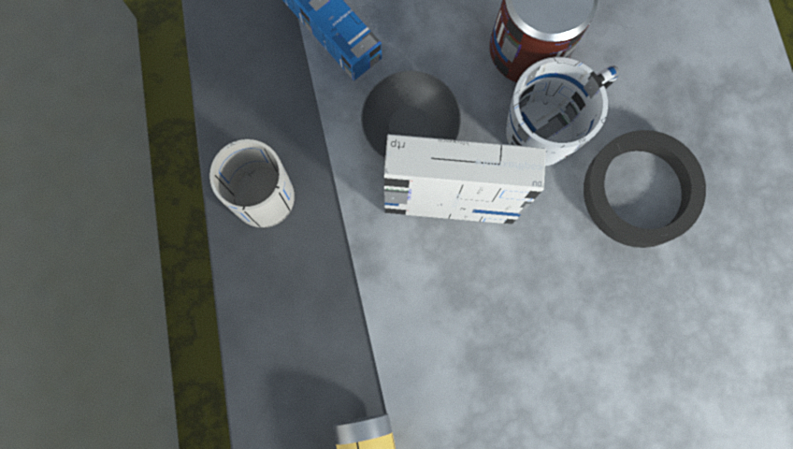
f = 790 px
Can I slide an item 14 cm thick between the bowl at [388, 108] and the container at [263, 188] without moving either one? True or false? False.
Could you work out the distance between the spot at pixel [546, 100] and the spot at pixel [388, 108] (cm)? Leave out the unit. 14
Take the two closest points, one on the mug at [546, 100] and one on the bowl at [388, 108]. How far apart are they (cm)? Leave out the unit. 4
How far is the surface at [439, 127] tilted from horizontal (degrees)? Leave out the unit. 35
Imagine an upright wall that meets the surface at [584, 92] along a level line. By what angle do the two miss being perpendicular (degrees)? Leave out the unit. 86
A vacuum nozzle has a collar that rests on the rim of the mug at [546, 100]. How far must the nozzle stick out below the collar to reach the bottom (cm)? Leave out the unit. 8
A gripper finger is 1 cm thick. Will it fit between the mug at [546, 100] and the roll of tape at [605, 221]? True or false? True.
